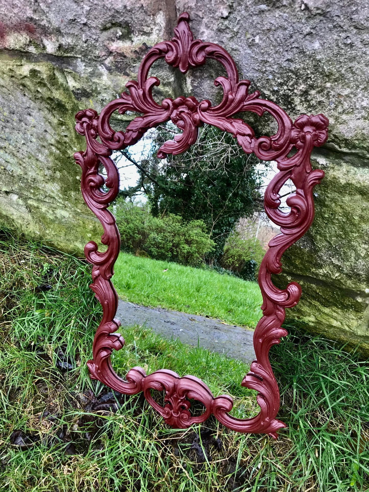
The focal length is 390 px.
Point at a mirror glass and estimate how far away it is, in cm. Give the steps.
Position in the image: (191, 260)
Edge pixels: (176, 127), (195, 412)
Span in the image = sqrt((195 - 176)^2 + (412 - 127)^2) = 286 px
Actual span: about 68.0 cm
Depth = focal length * actual span / span in the image = 390 * 68.0 / 286 = 92.7 cm
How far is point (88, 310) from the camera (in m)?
0.91
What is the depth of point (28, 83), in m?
0.87
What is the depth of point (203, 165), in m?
0.93
